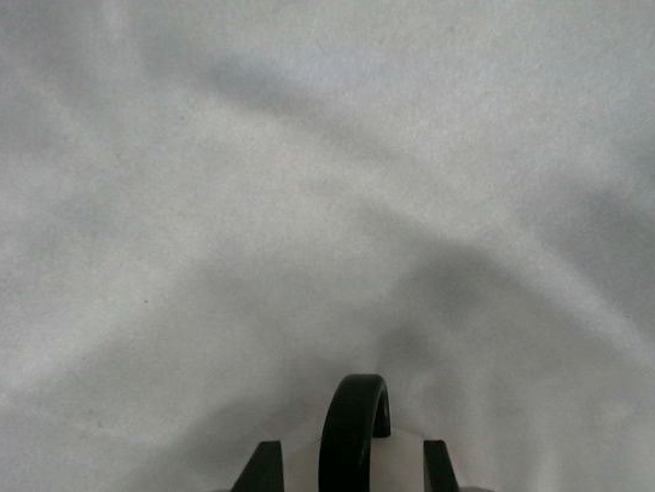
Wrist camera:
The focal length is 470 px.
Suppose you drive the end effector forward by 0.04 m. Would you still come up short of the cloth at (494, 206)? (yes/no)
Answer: no
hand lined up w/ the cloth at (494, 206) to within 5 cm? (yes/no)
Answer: no
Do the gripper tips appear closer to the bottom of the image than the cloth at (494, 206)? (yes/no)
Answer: yes
